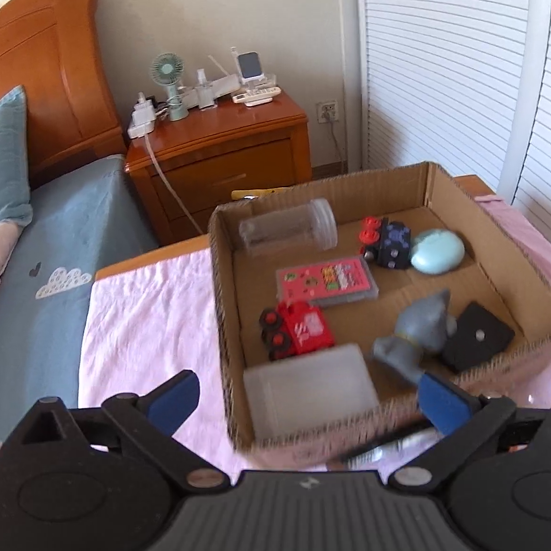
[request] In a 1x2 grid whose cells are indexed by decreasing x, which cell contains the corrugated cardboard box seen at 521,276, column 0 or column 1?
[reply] Column 0.
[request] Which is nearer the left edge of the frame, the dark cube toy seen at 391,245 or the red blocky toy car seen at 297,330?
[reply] The red blocky toy car.
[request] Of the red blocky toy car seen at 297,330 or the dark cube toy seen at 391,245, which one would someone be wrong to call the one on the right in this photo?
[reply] The red blocky toy car.
